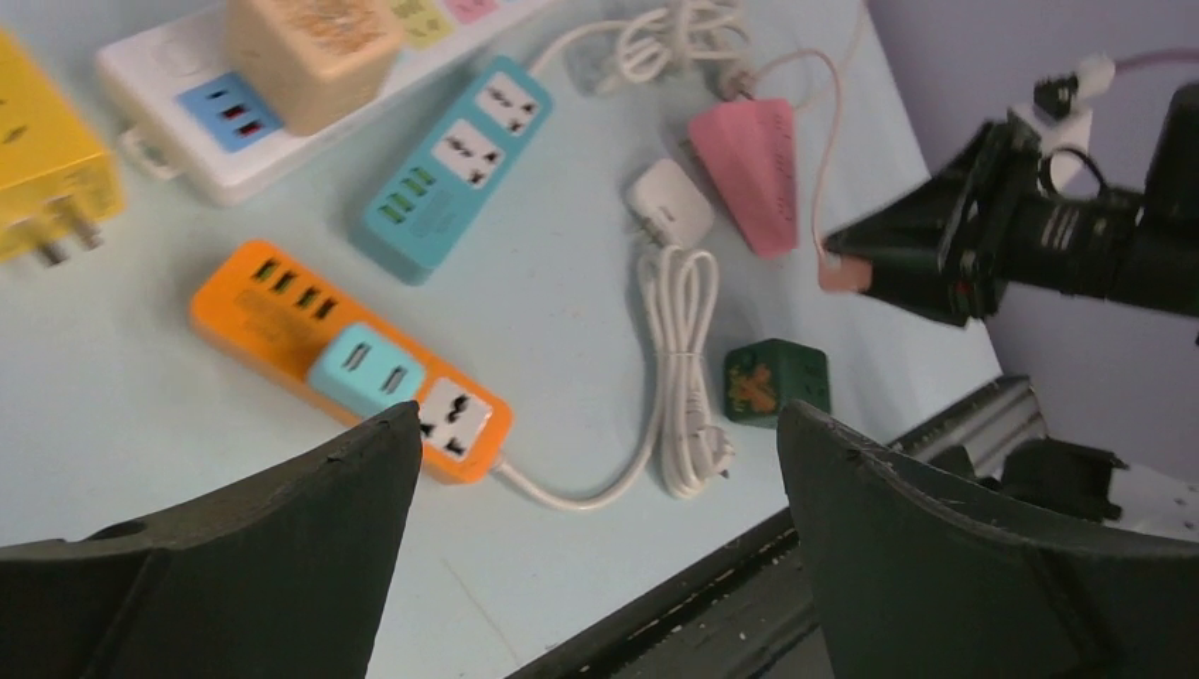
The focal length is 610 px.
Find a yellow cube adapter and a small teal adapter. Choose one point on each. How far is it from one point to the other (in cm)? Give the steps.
Yellow cube adapter: at (60, 184), depth ~ 23.2 cm
Small teal adapter: at (426, 205), depth ~ 33.4 cm
Gap in the image plane ~ 11.3 cm
Depth gap = 33.4 - 23.2 = 10.2 cm
Straight-line distance = sqrt(gap in the image plane**2 + depth gap**2) = sqrt(11.3**2 + 10.2**2) = 15.2 cm
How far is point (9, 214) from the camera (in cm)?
22.8
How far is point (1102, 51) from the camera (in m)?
0.620
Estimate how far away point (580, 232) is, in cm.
42.7
